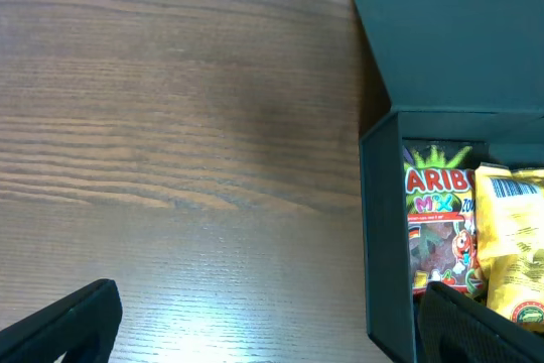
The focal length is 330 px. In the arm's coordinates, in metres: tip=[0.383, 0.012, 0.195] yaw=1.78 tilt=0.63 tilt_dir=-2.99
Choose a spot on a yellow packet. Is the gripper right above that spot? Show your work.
Yellow packet: pixel (532, 227)
Going straight down, the gripper lands at: (256, 257)
Error right in the image ≈ 0.226 m
Error up in the image ≈ 0.029 m
Image right, in the arm's axes = (cos(yaw), sin(yaw)) = (cos(1.78), sin(1.78)) = (-0.208, 0.978)
Image up, in the arm's axes = (-sin(yaw), cos(yaw)) = (-0.978, -0.208)
Move = error right · image right + error up · image up = 0.226 · (-0.208, 0.978) + 0.029 · (-0.978, -0.208) = (-0.075, 0.215) m
New position = tip + move = (0.383, 0.012) + (-0.075, 0.215) = (0.308, 0.227) m
Distance to move = √((-0.075)² + 0.215²) = 0.228 m
Lined up (within 0.02 m)? 0.228 ≥ 0.02, so no
